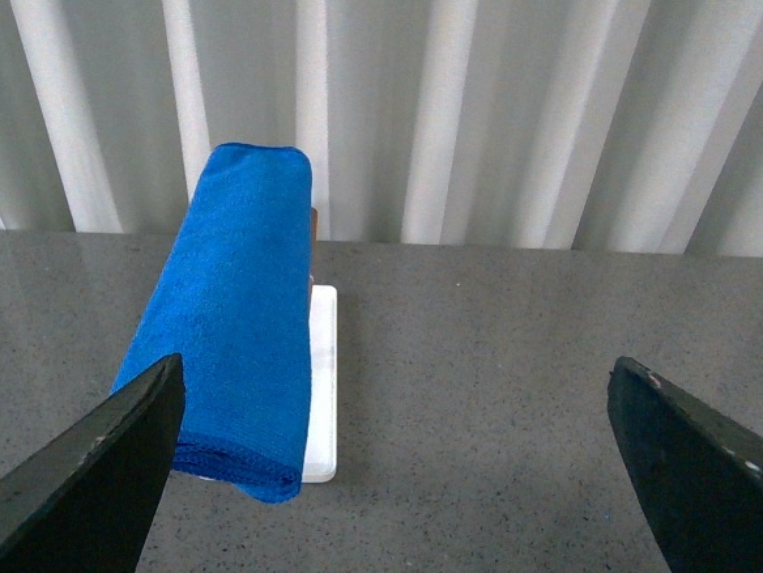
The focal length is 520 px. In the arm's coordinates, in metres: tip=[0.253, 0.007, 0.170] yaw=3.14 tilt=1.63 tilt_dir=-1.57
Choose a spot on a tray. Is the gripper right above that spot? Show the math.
Tray: at (323, 391)
Spot straight below the gripper: below the picture
Gap right in the picture ~ -0.019 m
Gap up in the picture ~ 0.285 m
Picture right, in the arm's axes = (cos(yaw), sin(yaw)) = (cos(3.14), sin(3.14)) = (-1.000, 0.002)
Picture up, in the arm's axes = (-sin(yaw), cos(yaw)) = (-0.002, -1.000)
Move = gap right * picture right + gap up * picture up = -0.019 * (-1.000, 0.002) + 0.285 * (-0.002, -1.000) = (0.018, -0.285) m
Goal = tip + move = (0.253, 0.007) + (0.018, -0.285) = (0.271, -0.278) m
Length of the move = sqrt(0.018**2 + (-0.285)**2) = 0.286 m
Lined up (within 0.02 m)? 0.286 >= 0.02, so no
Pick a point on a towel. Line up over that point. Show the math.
Towel: at (233, 312)
Spot straight below the gripper: below the picture
Gap right in the picture ~ -0.071 m
Gap up in the picture ~ 0.185 m
Picture right, in the arm's axes = (cos(yaw), sin(yaw)) = (cos(3.14), sin(3.14)) = (-1.000, 0.002)
Picture up, in the arm's axes = (-sin(yaw), cos(yaw)) = (-0.002, -1.000)
Move = gap right * picture right + gap up * picture up = -0.071 * (-1.000, 0.002) + 0.185 * (-0.002, -1.000) = (0.071, -0.185) m
Goal = tip + move = (0.253, 0.007) + (0.071, -0.185) = (0.324, -0.178) m
Length of the move = sqrt(0.071**2 + (-0.185)**2) = 0.198 m
Lined up already (within 0.02 m)? 0.198 >= 0.02, so no
